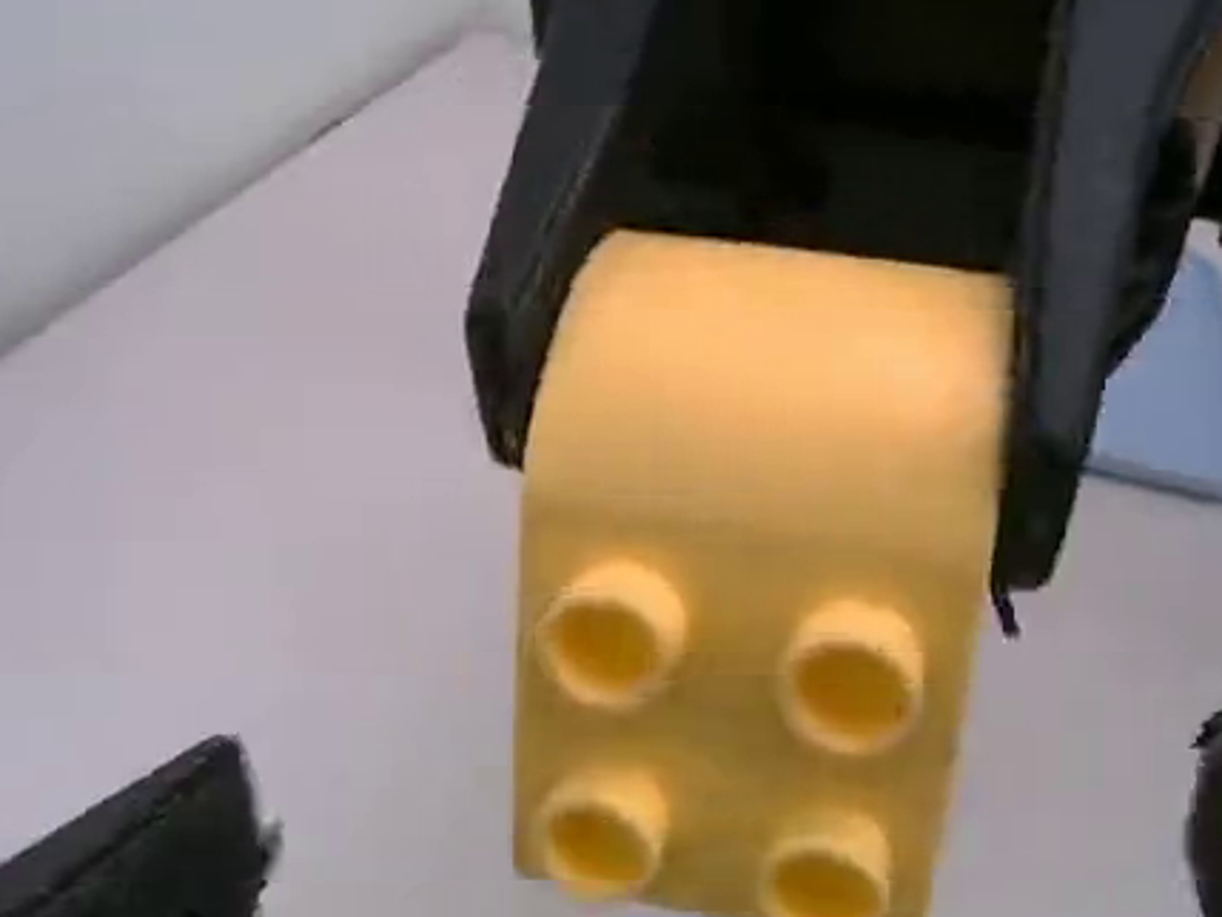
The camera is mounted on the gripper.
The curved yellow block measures 3.2 cm across.
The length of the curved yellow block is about 5.1 cm.
